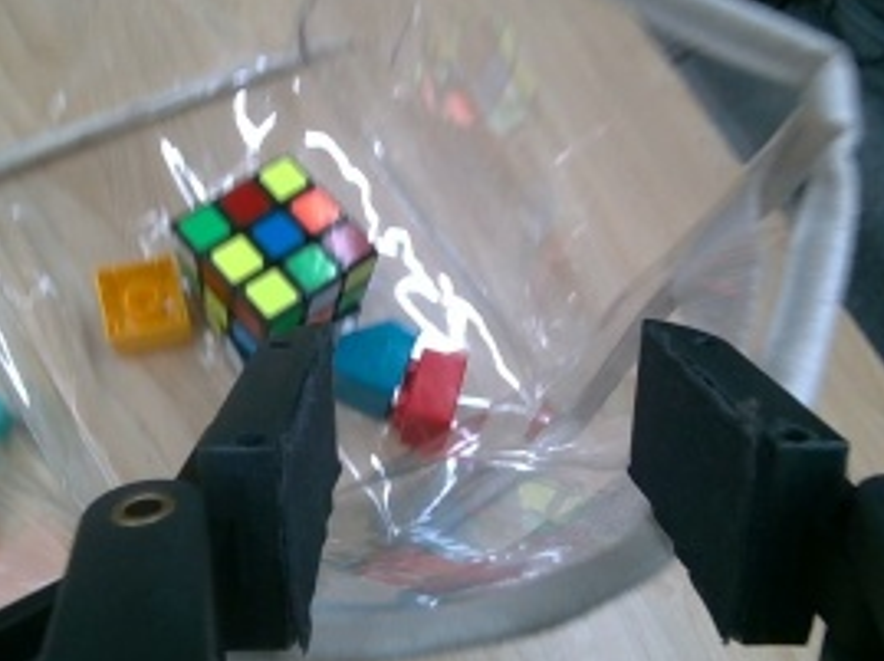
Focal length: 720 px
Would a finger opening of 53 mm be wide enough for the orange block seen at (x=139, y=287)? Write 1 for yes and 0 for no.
1
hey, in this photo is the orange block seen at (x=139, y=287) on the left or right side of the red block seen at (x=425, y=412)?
left
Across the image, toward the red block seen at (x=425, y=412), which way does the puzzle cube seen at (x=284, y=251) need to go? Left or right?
right
